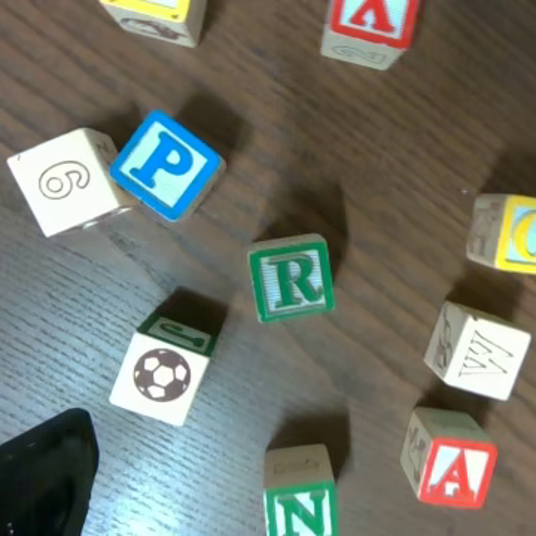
### Reading the picture like a line of English text, which of the cow cube located at (448,451) or the green-topped cube located at (289,265) would you reach last? Format: JSON
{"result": "the cow cube"}

### If y counts upward from the bottom of the image, does min(y of the small wooden letter cube located at (300,478), y of the green-topped cube located at (289,265)) equal the y of the small wooden letter cube located at (300,478)? Format: JSON
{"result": "yes"}

### Ignoring the half of the frame that the cow cube located at (448,451) is missing from, which half remains to look at, left or right? Format: JSON
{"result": "right"}

